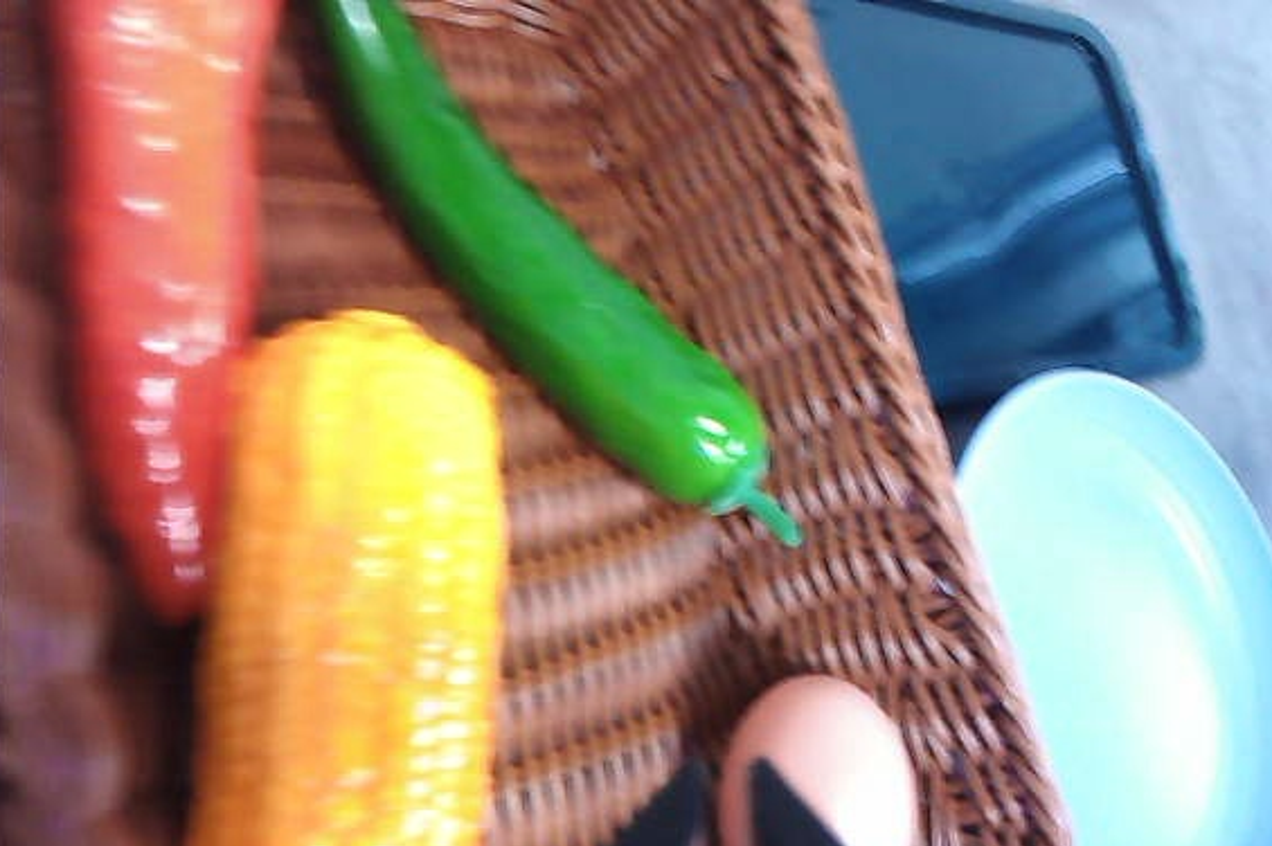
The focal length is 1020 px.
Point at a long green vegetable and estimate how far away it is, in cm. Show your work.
Pixel: (579, 327)
Endpoints: (329, 41), (755, 514)
Span in the image = √((755 - 329)² + (514 - 41)²) = 637 px
True span ≈ 13.3 cm
Distance from the camera = focal length × true span / span in the image = 1020 × 13.3 / 637 = 21.3 cm
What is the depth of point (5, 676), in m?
0.143
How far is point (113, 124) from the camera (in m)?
0.167
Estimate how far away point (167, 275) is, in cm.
17.3
